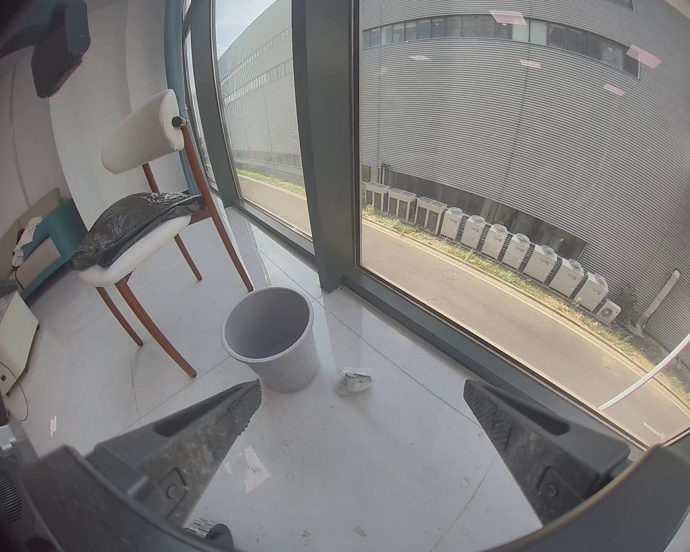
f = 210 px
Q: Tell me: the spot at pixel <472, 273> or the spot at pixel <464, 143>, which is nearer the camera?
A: spot at pixel <464, 143>
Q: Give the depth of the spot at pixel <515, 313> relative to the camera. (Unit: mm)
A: 459
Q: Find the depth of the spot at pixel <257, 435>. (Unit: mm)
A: 459
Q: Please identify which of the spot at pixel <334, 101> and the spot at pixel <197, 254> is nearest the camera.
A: spot at pixel <334, 101>
